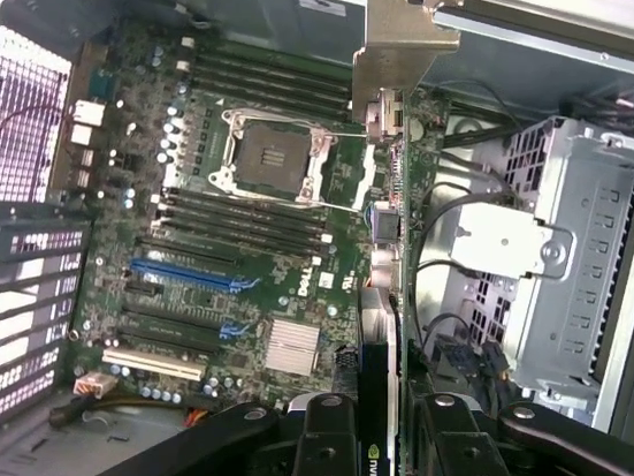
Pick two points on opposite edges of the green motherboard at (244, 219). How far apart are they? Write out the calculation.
True span ≈ 31.1 cm
Endpoints: (209, 403), (277, 53)
Span in the image = √((277 - 209)² + (403 - 53)²) = 357 px
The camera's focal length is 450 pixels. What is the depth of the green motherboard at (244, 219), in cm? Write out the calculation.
Distance = focal length · true span / span in the image = 450 · 31.1 / 357 = 39.2 cm
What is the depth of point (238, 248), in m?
0.40
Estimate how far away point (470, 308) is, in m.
0.42
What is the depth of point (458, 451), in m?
0.08
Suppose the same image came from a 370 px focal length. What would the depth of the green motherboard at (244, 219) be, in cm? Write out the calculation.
Distance = focal length · true span / span in the image = 370 · 31.1 / 357 = 32.2 cm
